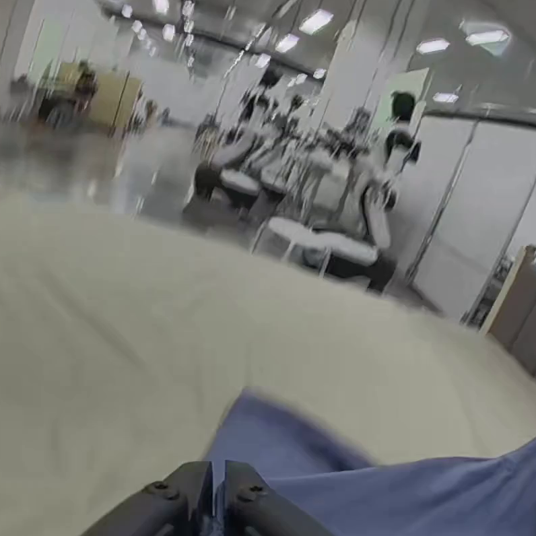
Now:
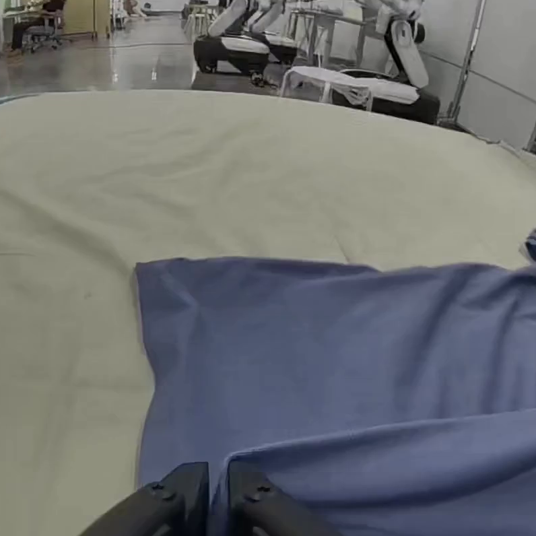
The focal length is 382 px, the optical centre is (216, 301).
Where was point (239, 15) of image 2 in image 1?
[243, 151]
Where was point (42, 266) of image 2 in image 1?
[81, 334]
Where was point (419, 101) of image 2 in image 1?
[377, 261]
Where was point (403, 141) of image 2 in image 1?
[327, 302]
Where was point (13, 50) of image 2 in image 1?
[37, 122]
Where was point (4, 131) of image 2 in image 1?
[47, 228]
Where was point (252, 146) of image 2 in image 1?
[214, 290]
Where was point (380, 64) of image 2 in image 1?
[353, 221]
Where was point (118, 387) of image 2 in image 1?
[119, 400]
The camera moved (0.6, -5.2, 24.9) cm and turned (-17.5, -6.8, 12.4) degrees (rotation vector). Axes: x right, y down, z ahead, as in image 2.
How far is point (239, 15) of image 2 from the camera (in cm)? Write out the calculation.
In image 1: (243, 151)
Lens distortion: too large to triangulate
Depth ≈ 293.6 cm
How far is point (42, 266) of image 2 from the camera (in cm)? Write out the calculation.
In image 1: (81, 334)
Lens distortion: too large to triangulate
Depth ≈ 28.3 cm
